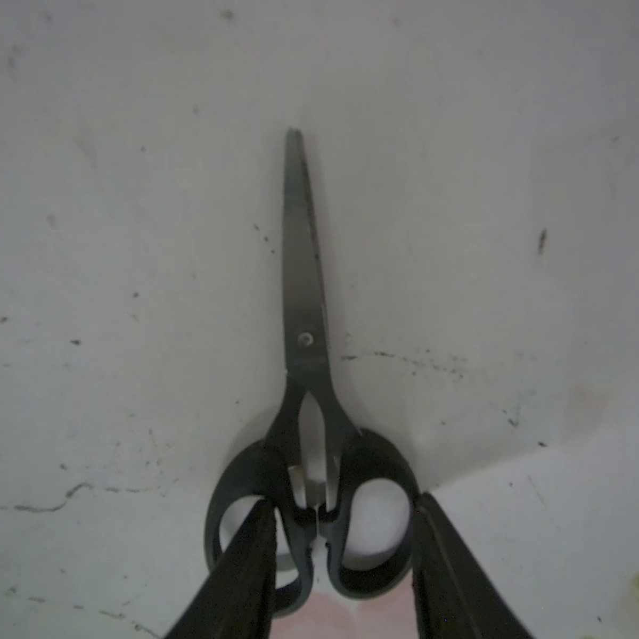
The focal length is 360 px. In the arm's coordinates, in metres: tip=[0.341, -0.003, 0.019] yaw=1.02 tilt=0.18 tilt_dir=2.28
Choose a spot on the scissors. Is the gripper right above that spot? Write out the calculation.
Scissors: at (303, 309)
Where the gripper would land: (342, 519)
Offset right in the picture ≈ -0.009 m
Offset up in the picture ≈ 0.054 m
Picture right, in the arm's axes = (cos(yaw), sin(yaw)) = (cos(1.02), sin(1.02)) = (0.523, 0.852)
Picture up, in the arm's axes = (-sin(yaw), cos(yaw)) = (-0.852, 0.523)
Move = offset right × picture right + offset up × picture up = -0.009 × (0.523, 0.852) + 0.054 × (-0.852, 0.523) = (-0.051, 0.021) m
Goal = tip + move = (0.341, -0.003) + (-0.051, 0.021) = (0.290, 0.018) m
Length of the move = √((-0.051)² + 0.021²) = 0.055 m
Lined up (within 0.02 m)? 0.055 ≥ 0.02, so no
